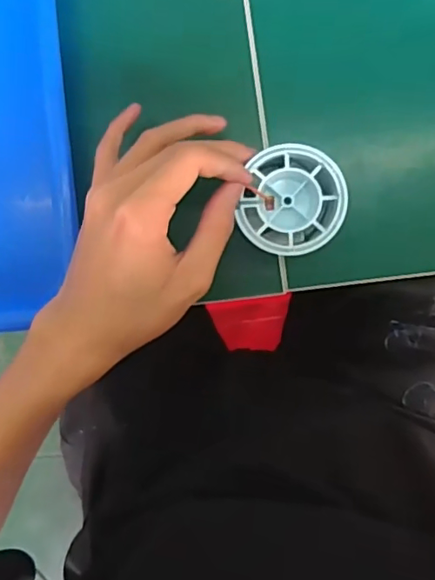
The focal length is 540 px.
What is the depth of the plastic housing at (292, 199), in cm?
28.1
